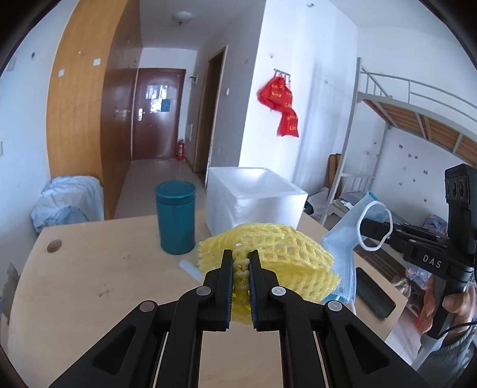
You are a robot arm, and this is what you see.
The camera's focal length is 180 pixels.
Between the foam box and the mask, which is nearer the lens?

The nearer one is the mask.

Please report the distance between the lens and the teal canister.

Depth: 34.2 centimeters.

How wide is the teal canister where the fingers would close on it?

7.8 centimeters or so.

please estimate depth for the black phone

I'd estimate 30.7 centimeters.

